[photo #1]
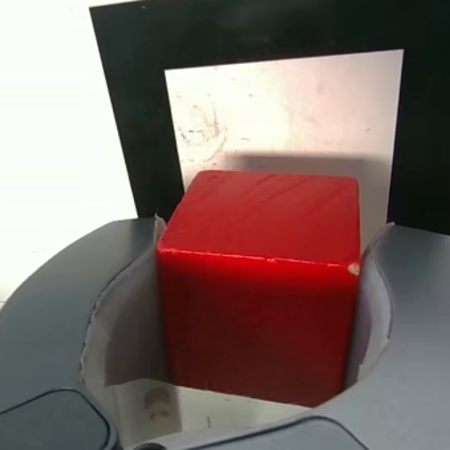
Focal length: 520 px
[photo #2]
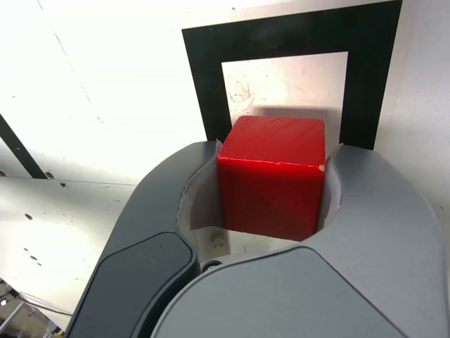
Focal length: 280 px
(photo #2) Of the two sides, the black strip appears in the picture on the right.
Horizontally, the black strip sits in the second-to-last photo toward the right.
